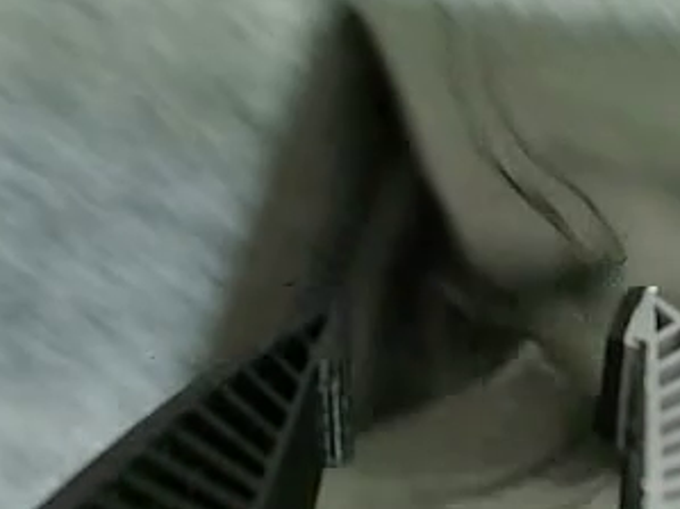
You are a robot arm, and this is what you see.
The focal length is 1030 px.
Input: Need the farther of the spot at pixel 89,501 and the spot at pixel 319,371 from the camera.
(a) the spot at pixel 89,501
(b) the spot at pixel 319,371
Output: (b) the spot at pixel 319,371
Input: What is the distance between the spot at pixel 235,382 and the spot at pixel 21,473, measured point to point?
(a) 2.5 cm
(b) 4.1 cm
(c) 10.9 cm
(d) 6.7 cm
Output: (b) 4.1 cm
Input: How far from the camera would you say the spot at pixel 214,430 is?
(a) 20.3 cm
(b) 10.6 cm
Output: (b) 10.6 cm
Input: Depth of the spot at pixel 21,473 from the viewer?
(a) 6.6 cm
(b) 29.5 cm
(c) 13.9 cm
Output: (c) 13.9 cm
